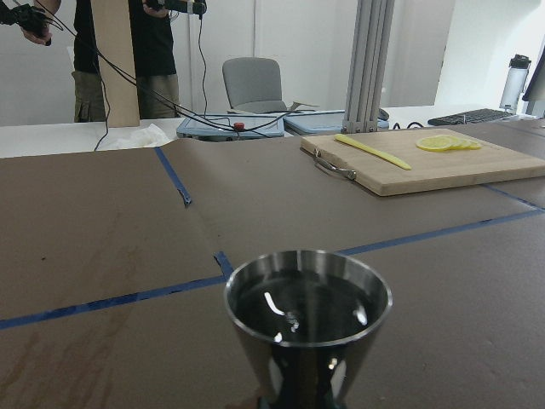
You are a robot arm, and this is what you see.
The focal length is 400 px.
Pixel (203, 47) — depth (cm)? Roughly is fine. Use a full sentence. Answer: Pixel (203, 47) appears at a camera distance of 246 cm.
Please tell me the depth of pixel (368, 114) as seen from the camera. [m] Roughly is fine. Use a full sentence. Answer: Pixel (368, 114) sits 0.77 m from the camera.
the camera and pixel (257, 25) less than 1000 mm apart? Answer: No
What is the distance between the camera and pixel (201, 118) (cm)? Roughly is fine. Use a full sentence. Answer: The depth of pixel (201, 118) is 122 cm.
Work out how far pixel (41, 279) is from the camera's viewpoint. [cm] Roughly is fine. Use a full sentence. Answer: In this image, the depth of pixel (41, 279) is roughly 32 cm.
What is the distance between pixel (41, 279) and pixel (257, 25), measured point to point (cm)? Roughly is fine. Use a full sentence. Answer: In the real scene, pixel (41, 279) and pixel (257, 25) are separated by 253 cm, point to point.
